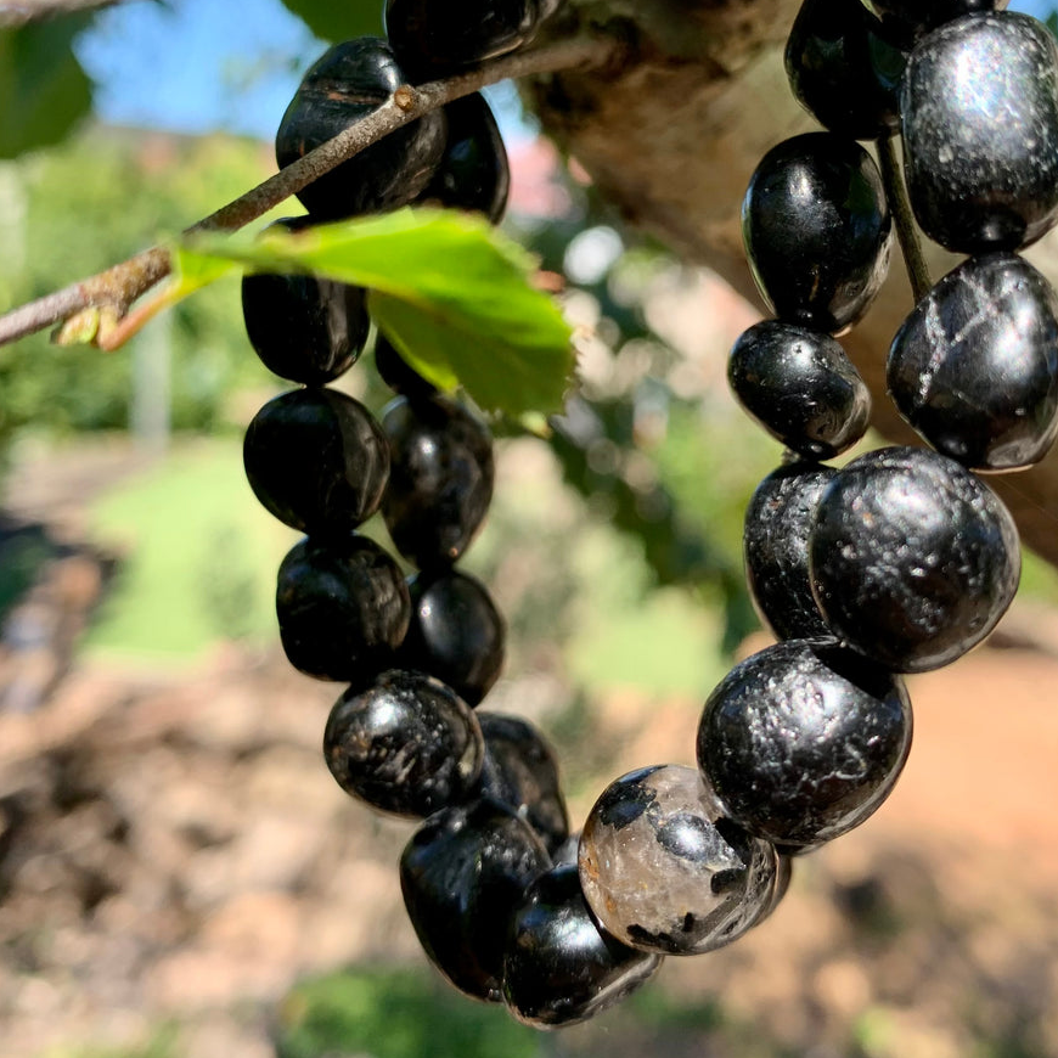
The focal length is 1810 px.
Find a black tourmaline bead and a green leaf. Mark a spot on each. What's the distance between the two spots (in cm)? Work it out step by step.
Black tourmaline bead: pixel (990, 134), depth ≈ 11.0 cm
Green leaf: pixel (429, 297), depth ≈ 10.7 cm
Difference across the image ≈ 3.5 cm
Depth difference = 11.0 - 10.7 = 0.3 cm
Straight-line distance = sqrt(difference across the image^2 + depth difference^2) = sqrt(3.5^2 + 0.3^2) = 3.5 cm
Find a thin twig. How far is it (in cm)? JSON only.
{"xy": [902, 215], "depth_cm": 12.9}
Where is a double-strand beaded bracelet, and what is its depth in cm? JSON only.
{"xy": [792, 372], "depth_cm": 12.9}
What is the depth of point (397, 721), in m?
0.138
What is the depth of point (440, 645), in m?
0.149
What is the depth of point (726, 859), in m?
0.120
